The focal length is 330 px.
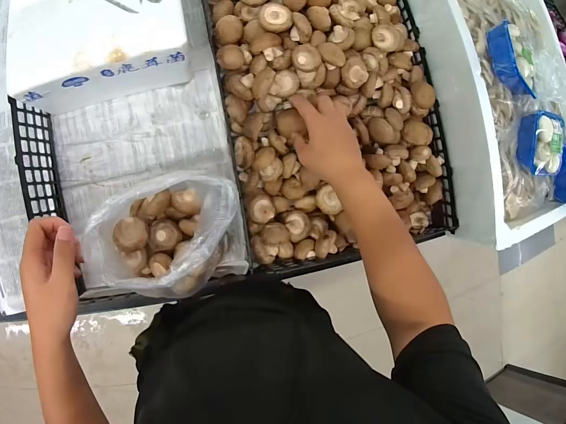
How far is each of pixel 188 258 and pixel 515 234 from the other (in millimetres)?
558

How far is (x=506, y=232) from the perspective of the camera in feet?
1.59

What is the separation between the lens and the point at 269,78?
45.9 cm

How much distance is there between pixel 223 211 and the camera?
396 millimetres

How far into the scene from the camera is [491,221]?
1.589ft

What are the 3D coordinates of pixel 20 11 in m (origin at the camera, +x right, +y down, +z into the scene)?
(-0.364, -0.296, 0.292)

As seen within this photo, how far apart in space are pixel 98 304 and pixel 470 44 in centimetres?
76.4

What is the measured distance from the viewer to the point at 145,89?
0.50m

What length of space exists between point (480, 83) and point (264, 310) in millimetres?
500

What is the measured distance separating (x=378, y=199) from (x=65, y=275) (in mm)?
361

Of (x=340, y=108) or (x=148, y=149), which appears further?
(x=148, y=149)

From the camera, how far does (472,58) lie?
0.45 meters

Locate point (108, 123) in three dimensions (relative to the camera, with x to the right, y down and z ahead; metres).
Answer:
(-0.299, -0.157, 0.501)

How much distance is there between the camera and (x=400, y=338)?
348mm

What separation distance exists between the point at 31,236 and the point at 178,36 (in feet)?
0.98

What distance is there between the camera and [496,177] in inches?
18.54

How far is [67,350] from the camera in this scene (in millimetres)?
259

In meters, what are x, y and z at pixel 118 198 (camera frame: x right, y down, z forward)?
(-0.173, -0.014, 0.318)

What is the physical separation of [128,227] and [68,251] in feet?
0.47
